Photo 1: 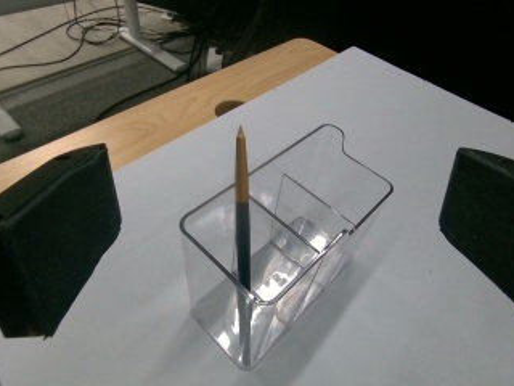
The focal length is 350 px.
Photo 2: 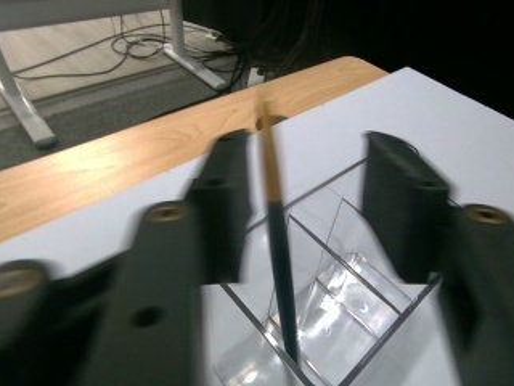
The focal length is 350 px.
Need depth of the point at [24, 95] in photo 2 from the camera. around 151.7 centimeters
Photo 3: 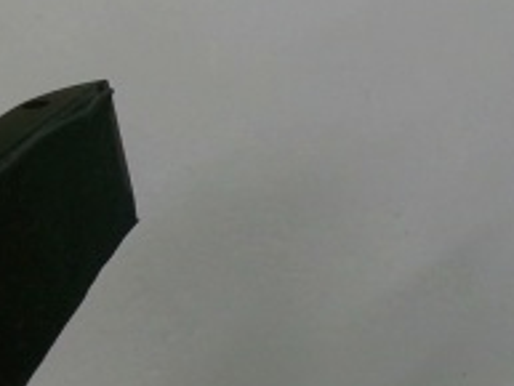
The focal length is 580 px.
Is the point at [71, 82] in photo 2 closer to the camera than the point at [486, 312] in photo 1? no
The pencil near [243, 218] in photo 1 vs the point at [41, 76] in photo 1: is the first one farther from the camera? no
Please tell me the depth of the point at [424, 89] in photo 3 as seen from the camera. around 23.4 centimeters
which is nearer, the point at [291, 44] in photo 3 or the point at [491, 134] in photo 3 the point at [491, 134] in photo 3
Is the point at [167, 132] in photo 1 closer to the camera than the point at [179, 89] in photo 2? yes
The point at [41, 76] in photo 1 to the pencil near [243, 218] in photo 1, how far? around 173.7 centimeters
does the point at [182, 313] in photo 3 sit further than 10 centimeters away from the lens yes
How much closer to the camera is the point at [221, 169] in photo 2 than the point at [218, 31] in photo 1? 163.9 centimeters
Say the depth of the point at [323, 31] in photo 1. around 127.0 centimeters
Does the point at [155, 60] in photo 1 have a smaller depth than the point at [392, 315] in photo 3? no
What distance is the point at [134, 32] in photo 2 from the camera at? around 204.1 centimeters
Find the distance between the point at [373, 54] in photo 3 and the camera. around 25.1 centimeters
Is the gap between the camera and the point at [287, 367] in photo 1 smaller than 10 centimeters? no
